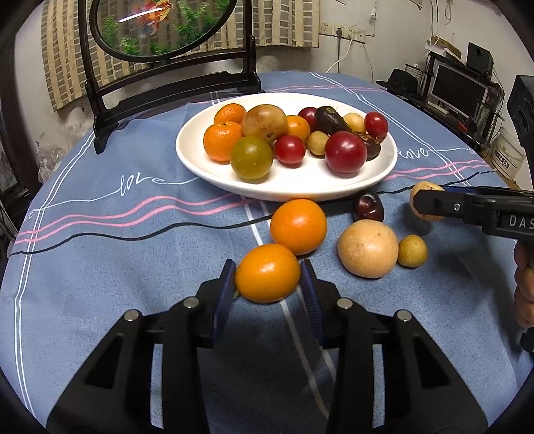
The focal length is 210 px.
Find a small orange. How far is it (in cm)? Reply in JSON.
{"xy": [267, 272], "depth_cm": 10.7}
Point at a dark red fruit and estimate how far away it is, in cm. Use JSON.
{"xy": [368, 206], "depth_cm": 14.9}
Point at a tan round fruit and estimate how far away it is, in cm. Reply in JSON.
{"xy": [368, 249], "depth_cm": 11.7}
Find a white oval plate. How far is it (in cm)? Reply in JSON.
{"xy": [286, 193], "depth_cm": 13.6}
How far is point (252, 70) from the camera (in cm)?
35.8
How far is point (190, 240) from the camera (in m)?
0.145
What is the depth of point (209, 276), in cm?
13.1
